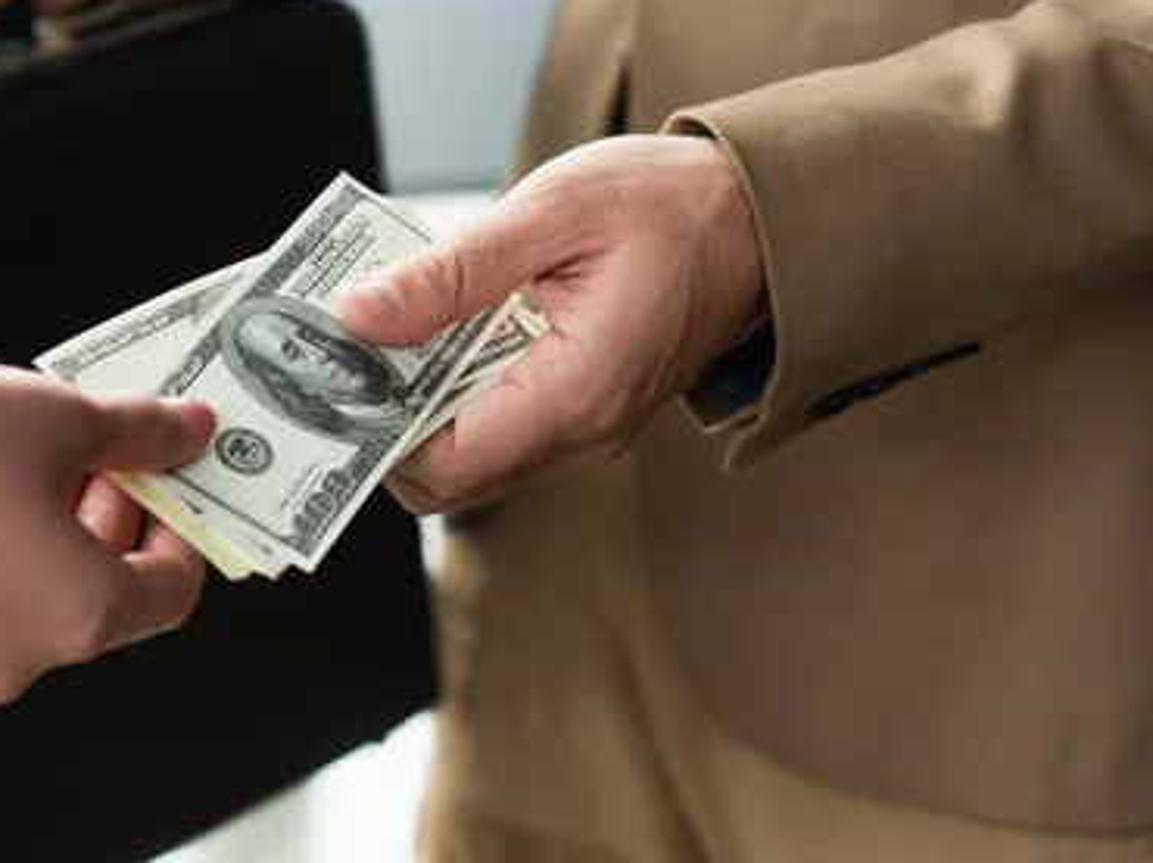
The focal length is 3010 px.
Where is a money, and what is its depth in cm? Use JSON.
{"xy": [294, 387], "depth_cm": 77.1}
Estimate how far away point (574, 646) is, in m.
0.990
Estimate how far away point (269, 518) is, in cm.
74.6
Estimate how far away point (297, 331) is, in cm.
78.4
